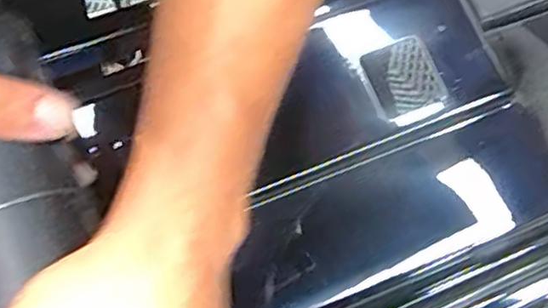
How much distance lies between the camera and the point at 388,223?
748 mm

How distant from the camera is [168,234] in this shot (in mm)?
250

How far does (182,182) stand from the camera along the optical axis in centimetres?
25.4

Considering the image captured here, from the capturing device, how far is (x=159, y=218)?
25.2cm

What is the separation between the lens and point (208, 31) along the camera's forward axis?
0.267 meters

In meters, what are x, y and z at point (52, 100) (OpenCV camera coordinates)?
(-0.093, -0.022, 0.304)

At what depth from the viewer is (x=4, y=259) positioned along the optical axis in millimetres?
307

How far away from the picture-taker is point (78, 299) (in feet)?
0.831

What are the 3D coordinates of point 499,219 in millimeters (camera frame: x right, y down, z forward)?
(255, 75, 679)

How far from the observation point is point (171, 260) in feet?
0.818

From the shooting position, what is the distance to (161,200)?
0.254 m
